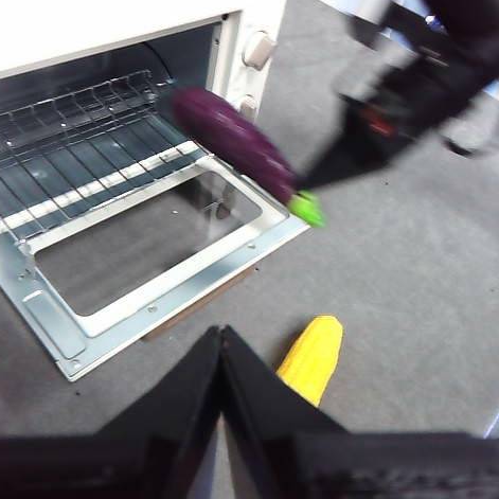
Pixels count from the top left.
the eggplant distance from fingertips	27 cm
